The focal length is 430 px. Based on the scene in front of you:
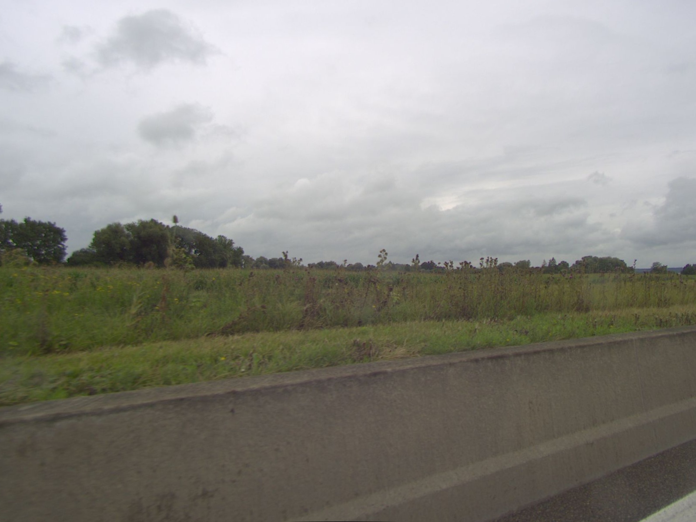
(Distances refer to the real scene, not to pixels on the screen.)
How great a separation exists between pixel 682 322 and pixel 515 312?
1.77 metres

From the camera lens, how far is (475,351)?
9.39 feet

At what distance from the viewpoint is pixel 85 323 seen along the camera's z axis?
3.28 meters

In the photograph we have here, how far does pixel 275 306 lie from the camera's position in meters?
3.98

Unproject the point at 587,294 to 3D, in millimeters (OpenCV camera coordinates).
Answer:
(3693, 498, 6626)

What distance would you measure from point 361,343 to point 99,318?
2.28 metres

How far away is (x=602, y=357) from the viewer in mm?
3446

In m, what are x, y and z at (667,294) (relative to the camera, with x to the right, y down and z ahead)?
(5.81, 0.58, 7.82)

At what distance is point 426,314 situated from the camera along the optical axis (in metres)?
4.64

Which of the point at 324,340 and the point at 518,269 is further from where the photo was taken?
the point at 518,269

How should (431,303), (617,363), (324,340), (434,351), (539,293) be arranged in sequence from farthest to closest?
(539,293) > (431,303) > (617,363) > (324,340) > (434,351)

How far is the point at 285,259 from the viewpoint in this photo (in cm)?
434

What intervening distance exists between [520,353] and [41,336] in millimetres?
3346

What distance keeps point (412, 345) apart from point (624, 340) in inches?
80.2

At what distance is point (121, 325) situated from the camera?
325cm

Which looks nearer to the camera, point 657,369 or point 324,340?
point 324,340

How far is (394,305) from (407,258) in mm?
790

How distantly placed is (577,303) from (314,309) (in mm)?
4170

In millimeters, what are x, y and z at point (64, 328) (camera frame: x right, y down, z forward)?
(-2117, 485, 3176)

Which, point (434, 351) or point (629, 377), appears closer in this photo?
point (434, 351)

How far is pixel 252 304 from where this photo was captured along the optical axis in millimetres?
3784

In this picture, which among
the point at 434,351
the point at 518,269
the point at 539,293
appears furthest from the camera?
the point at 518,269

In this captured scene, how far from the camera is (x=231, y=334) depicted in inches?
136
